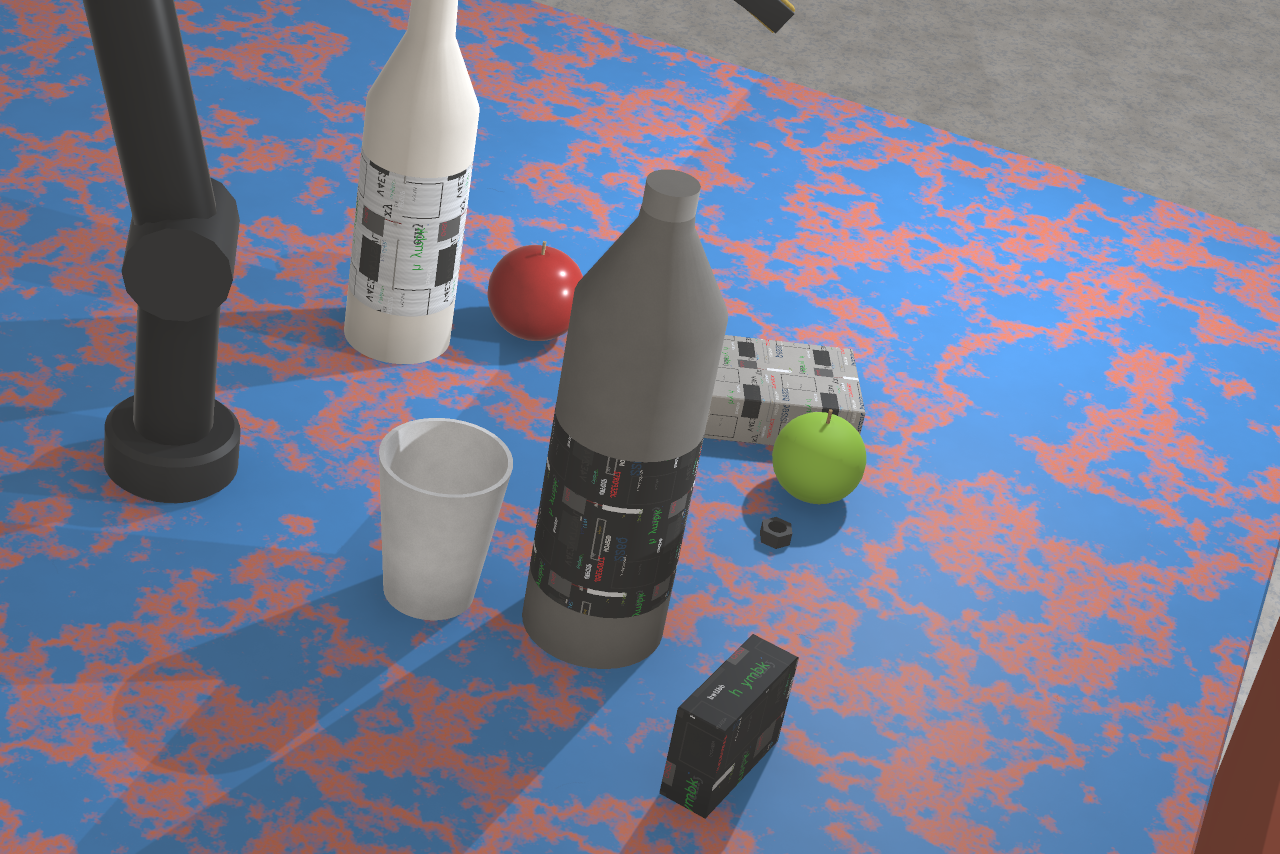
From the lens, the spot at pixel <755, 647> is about 134 cm away.
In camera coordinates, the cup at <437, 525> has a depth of 137 cm.
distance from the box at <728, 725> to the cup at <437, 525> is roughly 22 cm
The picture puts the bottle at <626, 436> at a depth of 131 cm.
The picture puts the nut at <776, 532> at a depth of 153 cm.
